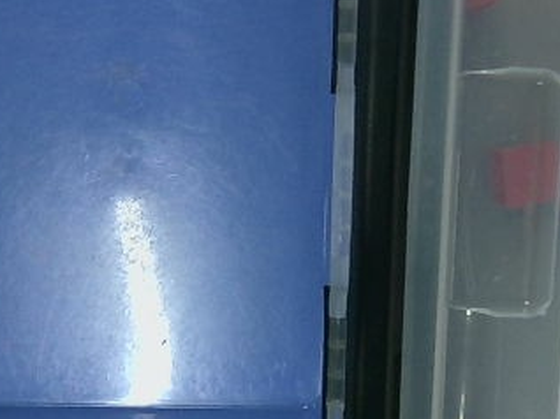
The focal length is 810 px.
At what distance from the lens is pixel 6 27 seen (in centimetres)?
44.3

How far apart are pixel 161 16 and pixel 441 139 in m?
0.214

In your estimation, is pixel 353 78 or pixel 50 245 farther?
pixel 50 245

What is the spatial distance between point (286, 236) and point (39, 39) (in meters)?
0.165

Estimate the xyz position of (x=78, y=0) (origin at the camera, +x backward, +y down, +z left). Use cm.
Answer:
(-44.1, -10.8, 10.4)

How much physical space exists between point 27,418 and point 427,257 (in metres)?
0.273

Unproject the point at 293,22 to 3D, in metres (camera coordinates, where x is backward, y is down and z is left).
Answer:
(-0.439, -0.099, -0.007)

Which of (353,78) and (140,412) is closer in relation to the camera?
(353,78)

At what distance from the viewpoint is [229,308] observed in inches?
17.84

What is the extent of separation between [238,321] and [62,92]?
0.505 ft

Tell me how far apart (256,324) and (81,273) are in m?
0.099

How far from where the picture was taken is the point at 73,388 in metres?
0.459

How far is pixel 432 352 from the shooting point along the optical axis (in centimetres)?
28.5

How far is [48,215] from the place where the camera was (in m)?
0.451

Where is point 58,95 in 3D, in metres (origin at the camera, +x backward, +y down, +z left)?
(-0.446, -0.060, 0.116)

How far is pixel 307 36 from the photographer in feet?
1.441

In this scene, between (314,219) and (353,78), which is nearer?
(353,78)

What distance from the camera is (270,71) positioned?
442 mm

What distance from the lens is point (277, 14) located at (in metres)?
0.439

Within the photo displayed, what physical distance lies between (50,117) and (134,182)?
5.5 cm

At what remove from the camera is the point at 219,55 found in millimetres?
442
